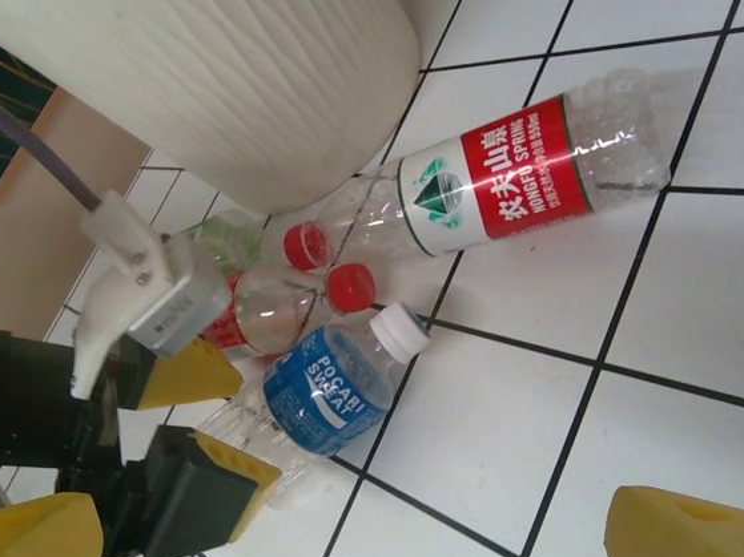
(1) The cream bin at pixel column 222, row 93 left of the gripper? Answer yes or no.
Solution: Yes
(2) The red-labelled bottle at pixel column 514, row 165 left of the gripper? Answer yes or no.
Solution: No
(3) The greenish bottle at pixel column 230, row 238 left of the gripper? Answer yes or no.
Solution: Yes
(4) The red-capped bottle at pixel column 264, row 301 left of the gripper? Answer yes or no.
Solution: Yes
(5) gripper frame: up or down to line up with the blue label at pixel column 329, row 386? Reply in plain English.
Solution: In gripper coordinates, the vertical direction toward the blue label at pixel column 329, row 386 is down.
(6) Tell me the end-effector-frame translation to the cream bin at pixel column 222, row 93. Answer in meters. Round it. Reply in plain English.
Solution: Measured from the fingertips in the gripper's own frame, the cream bin at pixel column 222, row 93 lies 0.08 m left, 0.06 m up and 0.30 m forward.
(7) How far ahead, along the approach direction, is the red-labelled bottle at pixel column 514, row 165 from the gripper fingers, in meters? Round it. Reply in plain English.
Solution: The remaining forward travel before the fingers are even with the red-labelled bottle at pixel column 514, row 165 is 0.20 m.
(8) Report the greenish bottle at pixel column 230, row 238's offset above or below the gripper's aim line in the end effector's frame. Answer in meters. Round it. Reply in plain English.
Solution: In the tool frame, the vertical correction needed to align with the greenish bottle at pixel column 230, row 238 is 0.05 m down.
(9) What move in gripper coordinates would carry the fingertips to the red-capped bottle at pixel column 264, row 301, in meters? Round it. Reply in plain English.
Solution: Measured from the fingertips in the tool frame, the red-capped bottle at pixel column 264, row 301 lies 0.05 m left, 0.07 m down and 0.25 m forward.
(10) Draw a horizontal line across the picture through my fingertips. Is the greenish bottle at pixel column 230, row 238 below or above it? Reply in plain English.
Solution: In the picture, the greenish bottle at pixel column 230, row 238 is above the fingertips.
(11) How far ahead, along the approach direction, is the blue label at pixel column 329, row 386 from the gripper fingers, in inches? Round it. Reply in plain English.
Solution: Depth-wise, along the approach, the blue label at pixel column 329, row 386 lies in front of the fingers by 6 in.
